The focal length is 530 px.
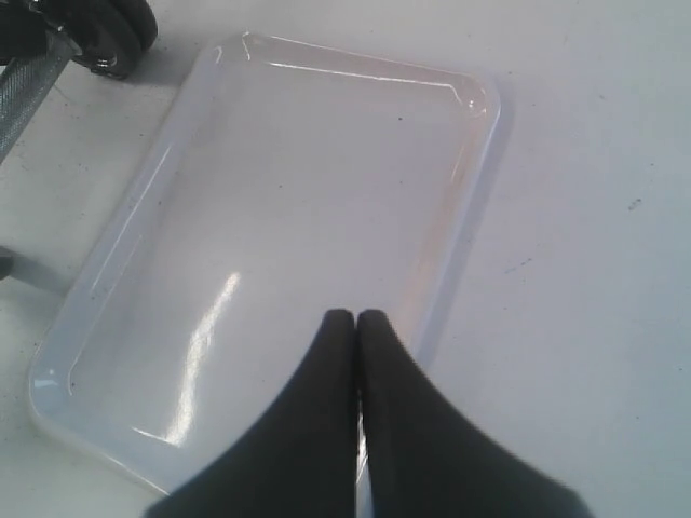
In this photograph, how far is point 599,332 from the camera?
0.251m

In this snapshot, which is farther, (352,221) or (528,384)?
(352,221)

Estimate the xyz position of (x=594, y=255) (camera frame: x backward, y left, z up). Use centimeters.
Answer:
(-26.7, -12.4, -1.0)

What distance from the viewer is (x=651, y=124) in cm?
29.1

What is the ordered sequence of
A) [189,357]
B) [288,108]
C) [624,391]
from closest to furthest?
[624,391], [189,357], [288,108]

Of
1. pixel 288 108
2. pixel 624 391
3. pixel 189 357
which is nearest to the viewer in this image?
pixel 624 391

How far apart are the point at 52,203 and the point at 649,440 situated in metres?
0.358

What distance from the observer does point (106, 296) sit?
12.38 inches

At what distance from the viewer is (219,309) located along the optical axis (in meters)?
0.295

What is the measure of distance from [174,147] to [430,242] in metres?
0.178

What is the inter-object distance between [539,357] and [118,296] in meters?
0.233

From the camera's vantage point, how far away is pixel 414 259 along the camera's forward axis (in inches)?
11.17

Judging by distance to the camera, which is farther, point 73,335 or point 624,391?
point 73,335

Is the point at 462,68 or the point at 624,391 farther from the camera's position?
the point at 462,68

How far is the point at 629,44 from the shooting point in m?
0.316

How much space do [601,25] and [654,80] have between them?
50 mm

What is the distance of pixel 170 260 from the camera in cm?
31.4

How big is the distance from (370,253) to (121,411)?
6.23 inches

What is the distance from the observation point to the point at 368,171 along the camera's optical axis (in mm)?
312

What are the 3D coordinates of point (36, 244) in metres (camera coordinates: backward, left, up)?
(-0.339, 0.194, -0.006)

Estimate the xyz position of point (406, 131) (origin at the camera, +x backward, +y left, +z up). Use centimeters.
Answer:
(-31.8, -3.7, 6.2)

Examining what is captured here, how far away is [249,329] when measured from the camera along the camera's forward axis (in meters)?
0.287

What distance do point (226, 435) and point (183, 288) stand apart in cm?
8.5
